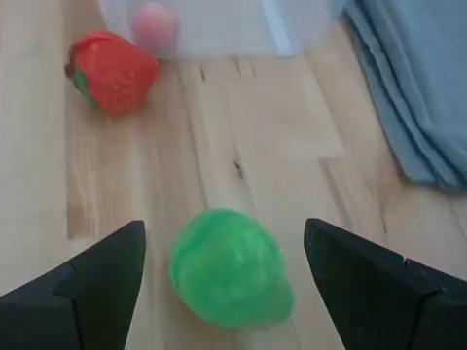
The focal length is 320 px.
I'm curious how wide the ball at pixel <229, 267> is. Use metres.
0.050 metres
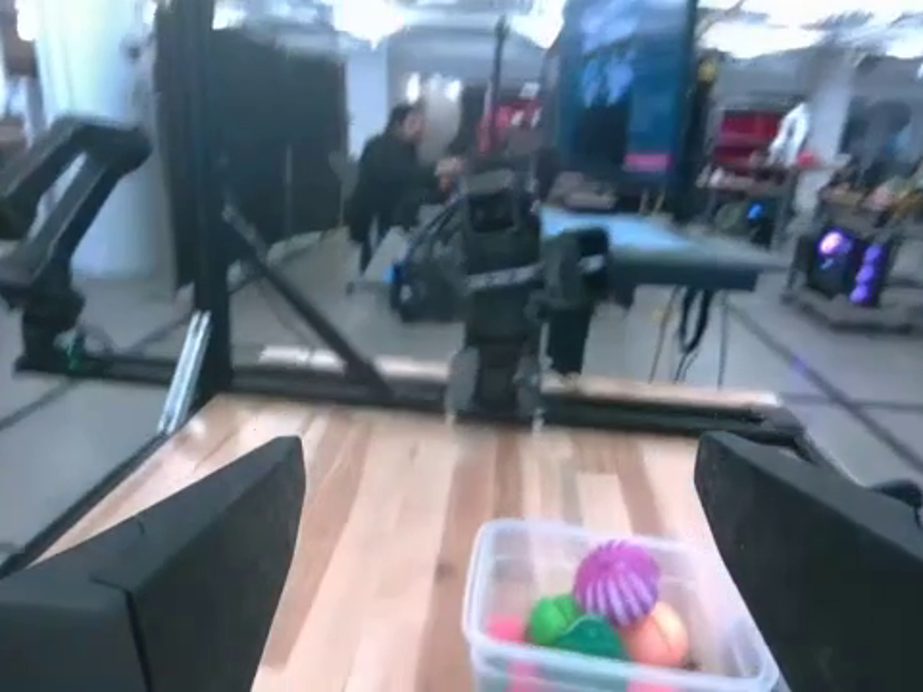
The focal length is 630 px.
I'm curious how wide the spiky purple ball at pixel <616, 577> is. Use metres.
0.056 metres
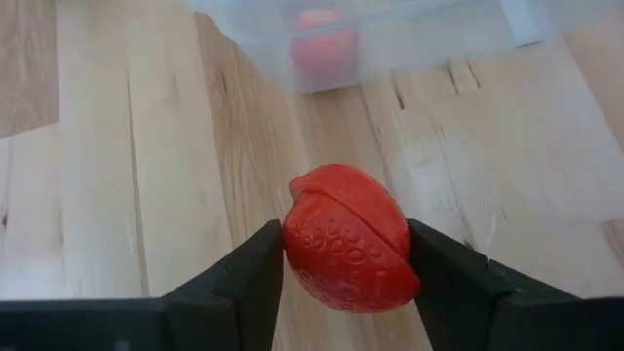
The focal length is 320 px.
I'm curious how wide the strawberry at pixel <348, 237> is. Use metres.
0.037 metres
